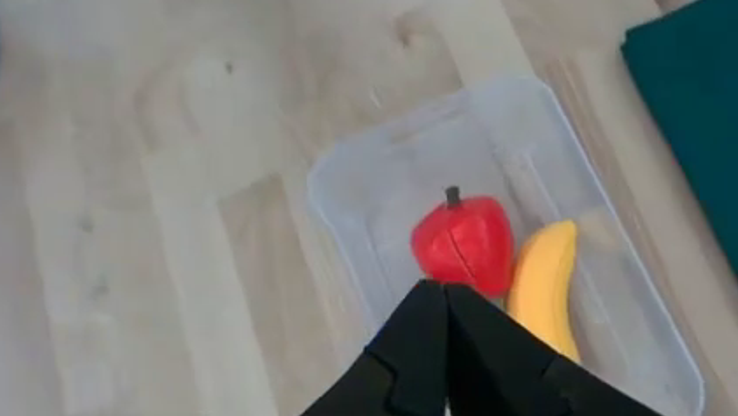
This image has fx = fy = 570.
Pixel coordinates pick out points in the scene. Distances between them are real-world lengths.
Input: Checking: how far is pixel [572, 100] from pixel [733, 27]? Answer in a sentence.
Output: The segment joining pixel [572, 100] and pixel [733, 27] has a length of 105 millimeters.
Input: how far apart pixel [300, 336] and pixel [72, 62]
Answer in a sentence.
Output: From pixel [300, 336] to pixel [72, 62] it is 280 millimeters.
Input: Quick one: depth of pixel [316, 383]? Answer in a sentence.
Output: The image puts pixel [316, 383] at a depth of 359 millimeters.
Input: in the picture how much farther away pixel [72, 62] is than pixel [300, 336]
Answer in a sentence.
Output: Along the optical axis, pixel [72, 62] is offset behind pixel [300, 336] by 79 millimeters.
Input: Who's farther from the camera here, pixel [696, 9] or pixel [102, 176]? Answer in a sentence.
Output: Given pixel [696, 9] and pixel [102, 176], the farther one from the lens is pixel [102, 176].
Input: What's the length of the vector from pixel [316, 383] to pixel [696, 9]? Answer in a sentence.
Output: Pixel [316, 383] and pixel [696, 9] are 336 millimeters apart.
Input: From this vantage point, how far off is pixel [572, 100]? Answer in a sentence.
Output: In camera coordinates, pixel [572, 100] has a depth of 366 millimeters.
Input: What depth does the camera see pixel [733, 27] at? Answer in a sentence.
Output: Pixel [733, 27] appears at a camera distance of 340 millimeters.
